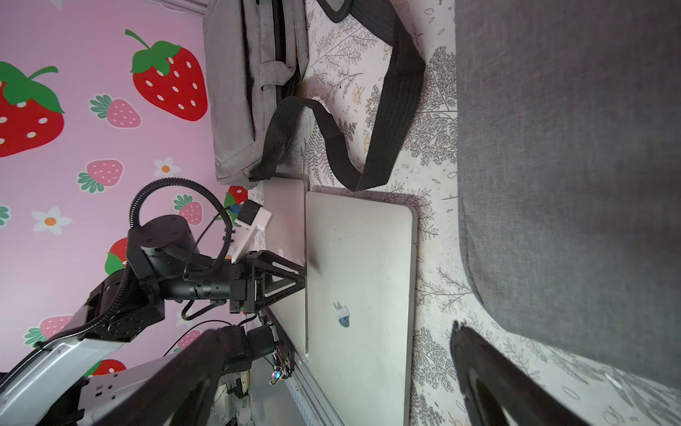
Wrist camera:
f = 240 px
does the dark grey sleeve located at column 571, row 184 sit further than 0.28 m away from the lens no
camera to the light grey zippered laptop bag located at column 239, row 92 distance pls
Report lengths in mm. 444 mm
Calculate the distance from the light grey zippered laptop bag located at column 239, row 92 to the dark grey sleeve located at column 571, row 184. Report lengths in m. 0.480 m
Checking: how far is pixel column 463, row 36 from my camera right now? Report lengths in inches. 5.9 in
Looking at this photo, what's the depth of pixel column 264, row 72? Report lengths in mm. 382 mm
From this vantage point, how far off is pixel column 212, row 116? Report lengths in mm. 588 mm
